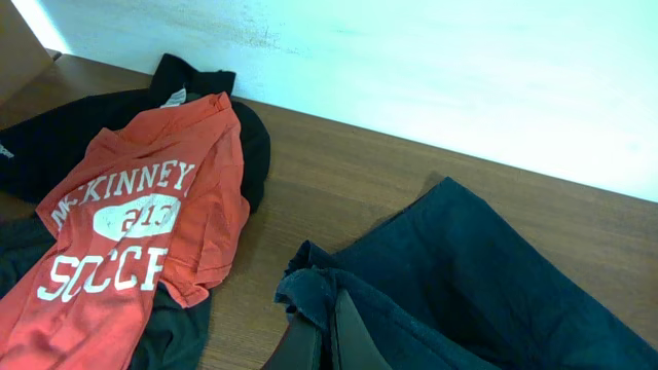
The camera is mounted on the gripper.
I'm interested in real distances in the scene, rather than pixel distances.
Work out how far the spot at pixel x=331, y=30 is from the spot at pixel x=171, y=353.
~44.2 centimetres.
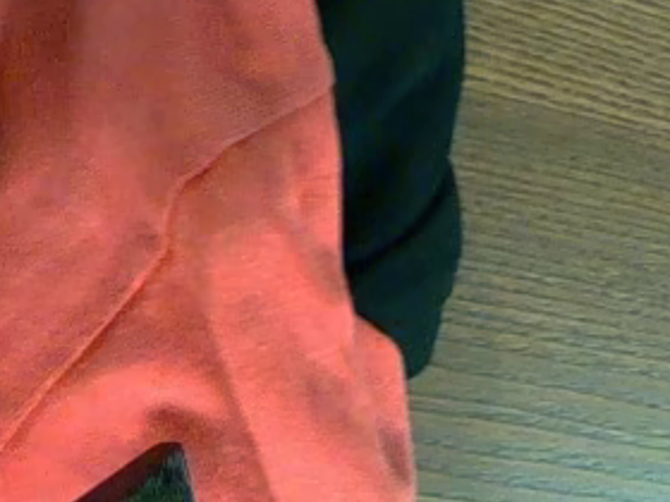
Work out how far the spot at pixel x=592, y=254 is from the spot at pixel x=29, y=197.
~12.2 centimetres.
